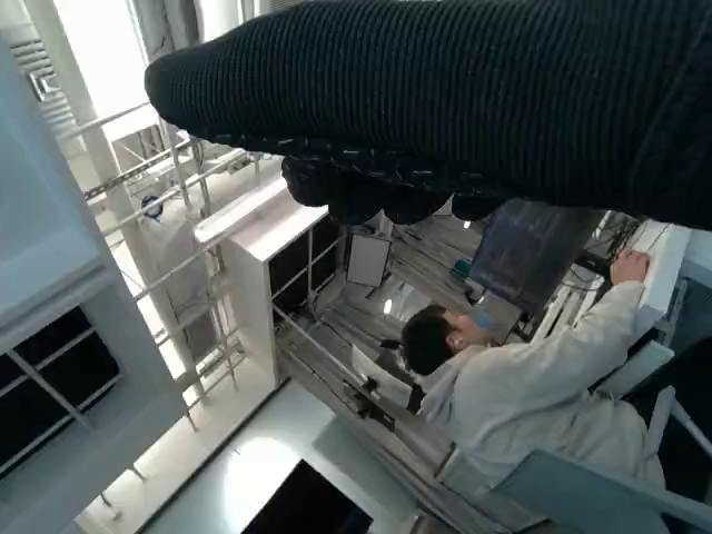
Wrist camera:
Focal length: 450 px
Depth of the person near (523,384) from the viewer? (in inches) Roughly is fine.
40 in

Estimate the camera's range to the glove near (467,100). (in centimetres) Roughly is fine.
7 cm

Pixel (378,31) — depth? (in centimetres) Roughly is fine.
7 cm

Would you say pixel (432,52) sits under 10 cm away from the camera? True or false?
true

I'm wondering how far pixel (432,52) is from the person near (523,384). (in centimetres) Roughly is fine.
106 cm

